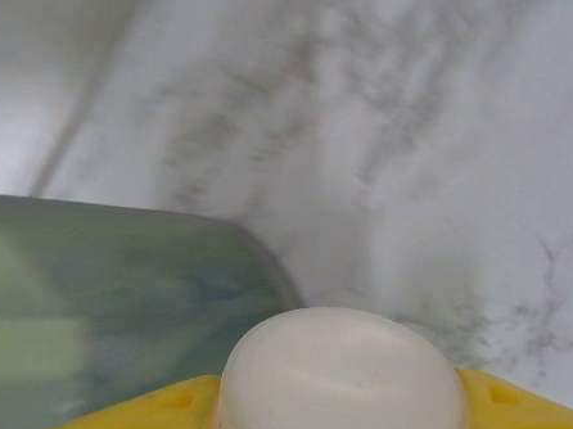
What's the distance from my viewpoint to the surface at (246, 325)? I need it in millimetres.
Maybe 264 millimetres.

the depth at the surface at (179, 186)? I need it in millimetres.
392 millimetres from the camera.

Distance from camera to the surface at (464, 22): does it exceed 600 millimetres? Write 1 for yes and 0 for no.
0

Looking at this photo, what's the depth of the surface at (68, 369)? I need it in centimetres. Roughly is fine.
Roughly 17 centimetres from the viewpoint.

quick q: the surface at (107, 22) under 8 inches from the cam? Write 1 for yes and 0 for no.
0

